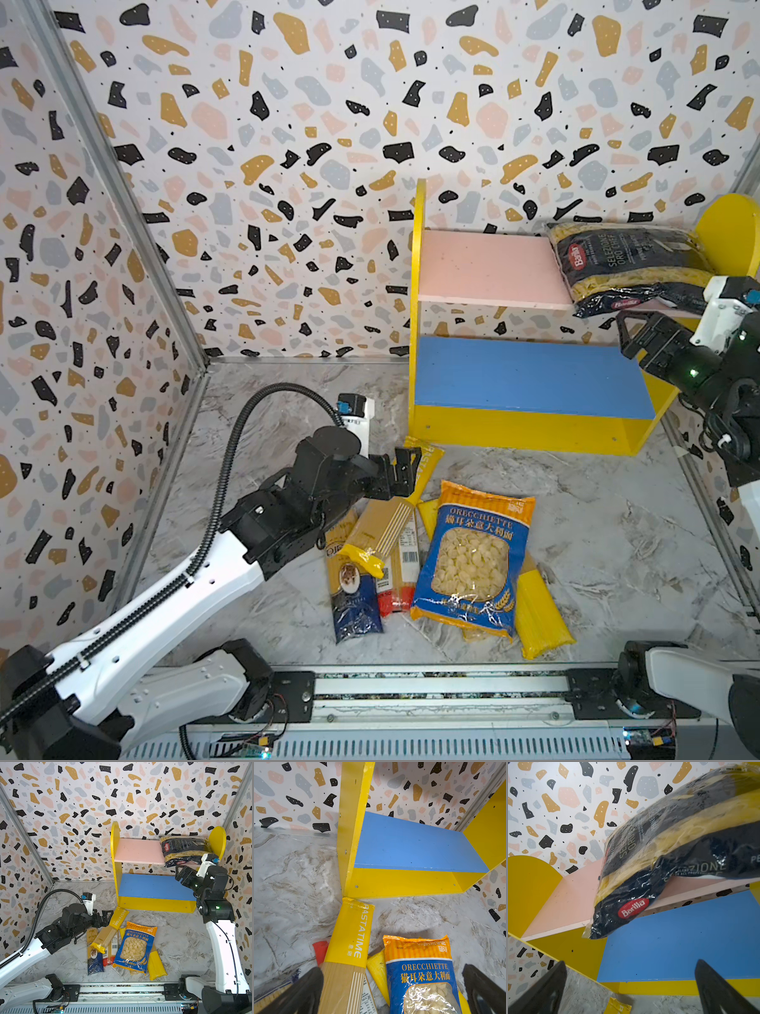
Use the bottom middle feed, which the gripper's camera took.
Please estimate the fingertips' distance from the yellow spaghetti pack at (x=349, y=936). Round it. Approximately 10 in.
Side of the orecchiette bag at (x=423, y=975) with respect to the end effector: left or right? Right, as far as I can tell.
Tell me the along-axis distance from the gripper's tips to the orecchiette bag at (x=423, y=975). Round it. It's 5 in.
